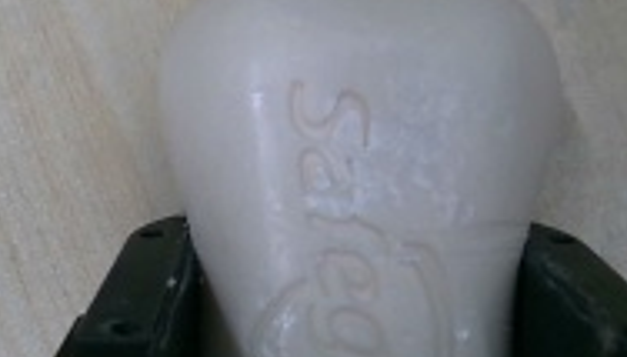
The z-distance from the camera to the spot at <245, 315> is 7 cm.
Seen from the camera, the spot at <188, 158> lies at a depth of 8 cm.
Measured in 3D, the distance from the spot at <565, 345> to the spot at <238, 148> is 4 cm.
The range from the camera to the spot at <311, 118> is 7 cm.
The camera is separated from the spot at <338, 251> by 7 cm.
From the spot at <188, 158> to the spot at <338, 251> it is 2 cm.
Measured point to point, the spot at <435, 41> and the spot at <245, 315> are 3 cm apart.
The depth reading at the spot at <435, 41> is 7 cm.
